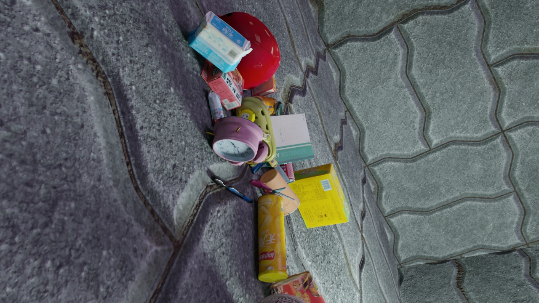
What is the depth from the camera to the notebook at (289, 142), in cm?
117.3
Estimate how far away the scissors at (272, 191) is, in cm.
103.2
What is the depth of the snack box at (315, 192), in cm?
133.0
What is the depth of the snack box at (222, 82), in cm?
100.5
